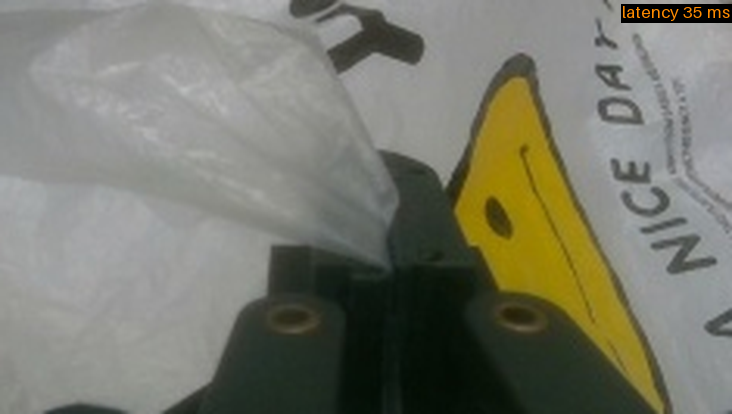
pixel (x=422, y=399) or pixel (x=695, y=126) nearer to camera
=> Pixel (x=422, y=399).
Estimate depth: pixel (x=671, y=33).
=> Approximately 27.9 cm.
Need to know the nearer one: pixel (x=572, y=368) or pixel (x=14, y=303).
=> Pixel (x=572, y=368).
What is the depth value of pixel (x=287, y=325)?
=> Approximately 7.6 cm.
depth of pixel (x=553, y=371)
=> Approximately 6.6 cm.
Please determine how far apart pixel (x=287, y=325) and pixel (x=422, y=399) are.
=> Approximately 2.1 cm.
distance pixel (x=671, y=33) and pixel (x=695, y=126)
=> Approximately 4.1 cm.
